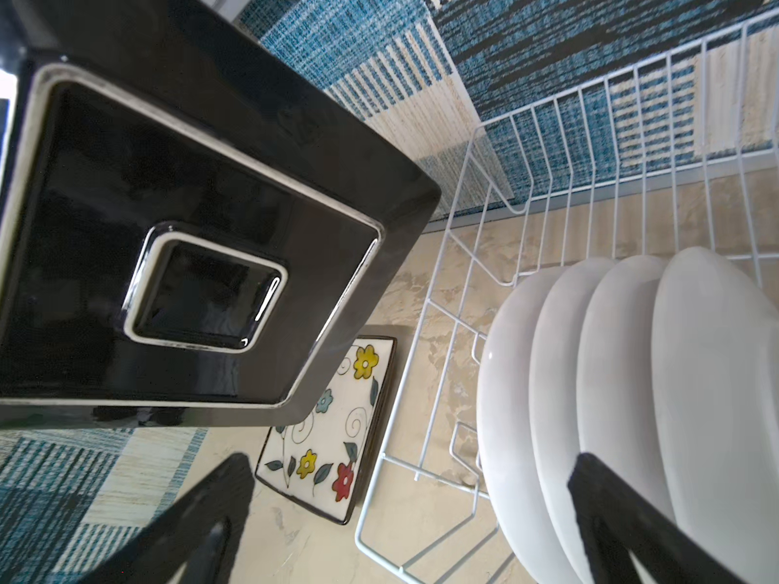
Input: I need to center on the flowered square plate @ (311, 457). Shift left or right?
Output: It's left for the flowered square plate @ (311, 457).
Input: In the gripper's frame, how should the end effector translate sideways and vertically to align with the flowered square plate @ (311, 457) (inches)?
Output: Go 5.5in left and 12.1in down.
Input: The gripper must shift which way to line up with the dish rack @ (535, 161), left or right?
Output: Right, that's it.
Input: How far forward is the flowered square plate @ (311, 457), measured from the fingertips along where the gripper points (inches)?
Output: Still 9.7in.
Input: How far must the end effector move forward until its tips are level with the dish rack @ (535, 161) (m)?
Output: Around 0.416m forward.
